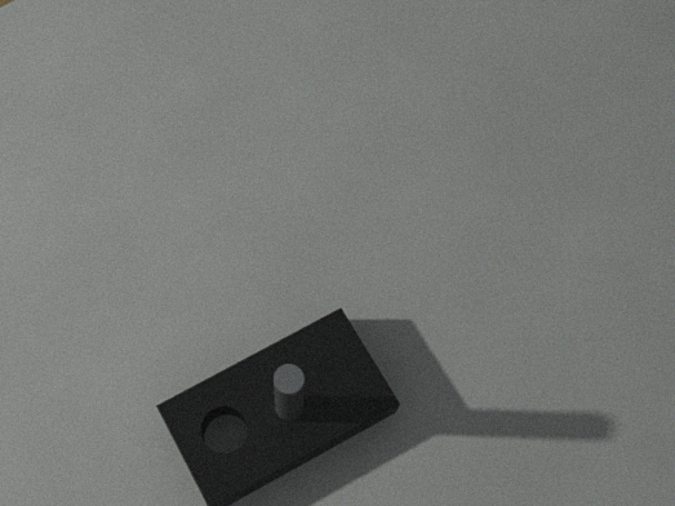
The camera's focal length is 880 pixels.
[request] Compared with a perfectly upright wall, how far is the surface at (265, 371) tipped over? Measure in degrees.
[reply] 90
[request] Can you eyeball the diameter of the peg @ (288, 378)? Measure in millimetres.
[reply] 9
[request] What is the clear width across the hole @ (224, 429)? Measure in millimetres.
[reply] 16
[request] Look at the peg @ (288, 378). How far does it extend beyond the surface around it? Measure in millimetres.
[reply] 37
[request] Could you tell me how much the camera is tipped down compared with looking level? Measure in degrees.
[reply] 67
